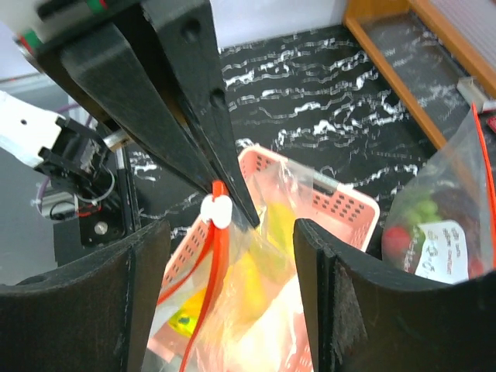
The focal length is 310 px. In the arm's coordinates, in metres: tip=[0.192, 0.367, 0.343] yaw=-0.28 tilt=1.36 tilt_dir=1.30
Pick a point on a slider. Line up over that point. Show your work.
Slider: pixel (215, 211)
Going straight down, the gripper lands at: (232, 223)
Offset right in the image ≈ -0.007 m
Offset up in the image ≈ 0.003 m
Image right, in the arm's axes = (cos(yaw), sin(yaw)) = (cos(-0.28), sin(-0.28)) = (0.961, -0.276)
Image up, in the arm's axes = (-sin(yaw), cos(yaw)) = (0.276, 0.961)
Move = offset right · image right + offset up · image up = -0.007 · (0.961, -0.276) + 0.003 · (0.276, 0.961) = (-0.006, 0.005) m
Goal = tip + move = (0.192, 0.367) + (-0.006, 0.005) = (0.186, 0.372) m
Length of the move = √((-0.006)² + 0.005²) = 0.008 m
Lined up already (within 0.02 m)? 0.008 < 0.02, so yes
